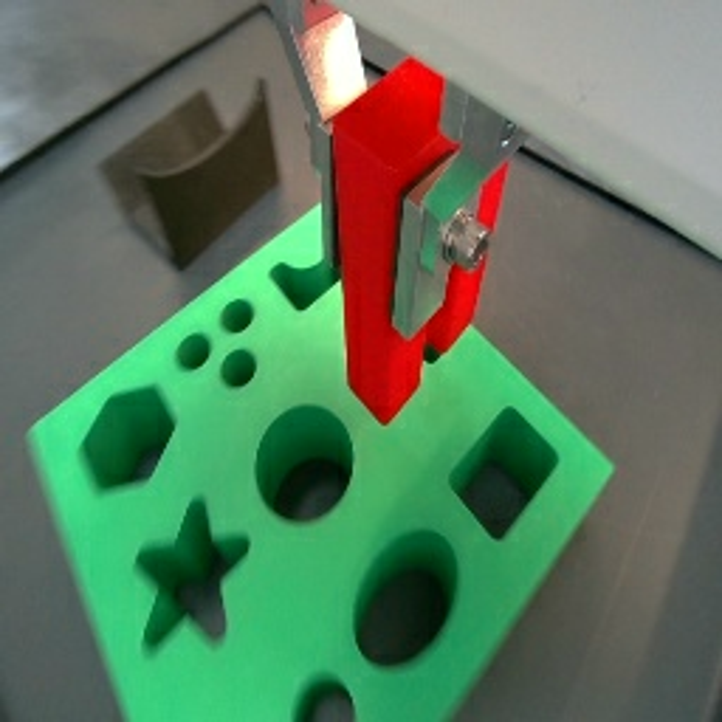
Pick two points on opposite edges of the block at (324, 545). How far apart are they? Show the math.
Real span ≈ 23.2 cm
Edge pixels: (130, 351), (467, 688)
Span in pixels = √((467 - 130)² + (688 - 351)²) = 477 px
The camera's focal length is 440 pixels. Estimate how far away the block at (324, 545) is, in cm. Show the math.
Depth = focal length × real span / span in pixels = 440 × 23.2 / 477 = 21.4 cm
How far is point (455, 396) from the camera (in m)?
0.249
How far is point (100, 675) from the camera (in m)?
0.238
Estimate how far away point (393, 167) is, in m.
0.108
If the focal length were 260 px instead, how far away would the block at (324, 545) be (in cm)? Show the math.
Depth = focal length × real span / span in pixels = 260 × 23.2 / 477 = 12.6 cm
